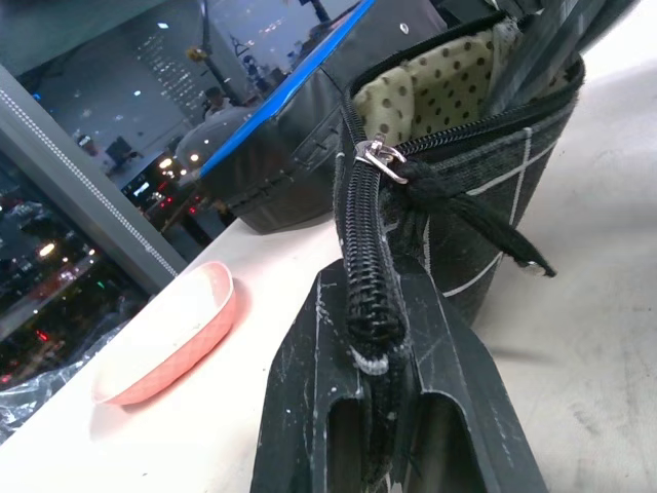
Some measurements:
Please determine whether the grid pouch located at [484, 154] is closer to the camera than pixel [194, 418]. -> yep
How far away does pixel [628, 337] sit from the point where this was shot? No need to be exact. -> about 15 centimeters
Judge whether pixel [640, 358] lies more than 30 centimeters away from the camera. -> nope
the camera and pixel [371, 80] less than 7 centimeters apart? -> nope
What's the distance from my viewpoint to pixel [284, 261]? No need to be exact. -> about 40 centimeters
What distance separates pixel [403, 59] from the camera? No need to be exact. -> about 17 centimeters
